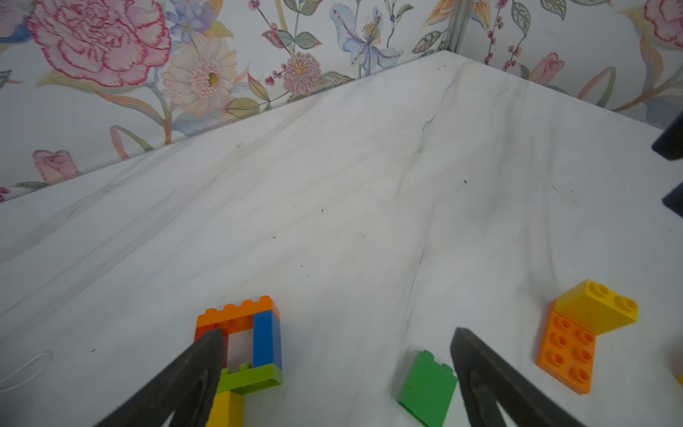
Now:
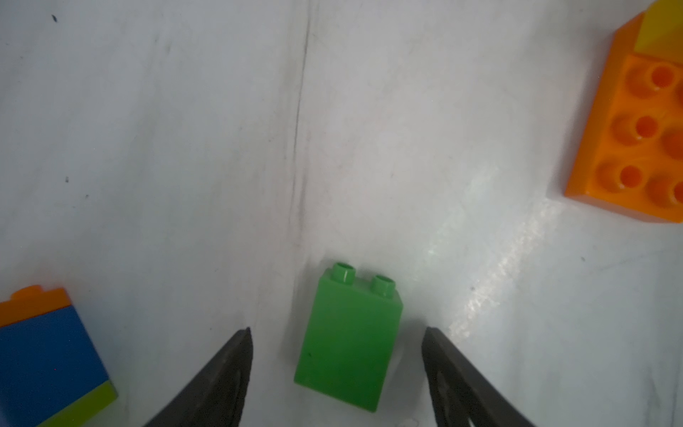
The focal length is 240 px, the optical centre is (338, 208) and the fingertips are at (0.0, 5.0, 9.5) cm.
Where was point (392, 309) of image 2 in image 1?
[452, 380]
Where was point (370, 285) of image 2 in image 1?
[441, 366]
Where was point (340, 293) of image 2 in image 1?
[426, 365]
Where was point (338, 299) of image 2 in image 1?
[424, 368]
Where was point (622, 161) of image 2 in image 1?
[555, 351]
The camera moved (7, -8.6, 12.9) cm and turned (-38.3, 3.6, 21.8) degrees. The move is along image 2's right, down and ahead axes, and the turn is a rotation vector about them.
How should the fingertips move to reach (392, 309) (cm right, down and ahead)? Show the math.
Same point in image 1: (452, 380)
Lens distortion: small
Corrected for the turn = (452, 380) rotated by (38.3, -3.6, -21.8) degrees = (437, 158)
Shift in y = 158 - 309 = -151 px
Pixels from centre = 158 - 208 = -50 px
Depth = (focal length * move down - pixels from centre * move ahead) / shift = (240 * (-8.6) - (-50) * 12.9) / (-151) = (-2064 - (-645)) / (-151) = -1419 / (-151) = 9.4 cm
Right of the camera: about 2.1 cm
Down from the camera: about 3.7 cm
From the fingertips = (right, down, depth) - fingertips = (2.1, 3.7, 9.4) - (0.0, 5.0, 9.5) = (2.1, -1.3, -0.1) cm
Between the fingers? maybe
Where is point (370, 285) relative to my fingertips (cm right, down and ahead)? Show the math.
Same point in image 1: (441, 366)
Lens distortion: small, but non-square pixels can throw off triangulation
Estimated depth: about 9.2 cm
Right of the camera: about 1.2 cm
Down from the camera: about 2.8 cm
From the fingertips = (right, down, depth) - fingertips = (1.2, 2.8, 9.2) - (0.0, 5.0, 9.5) = (1.2, -2.2, -0.3) cm
Between the fingers? no
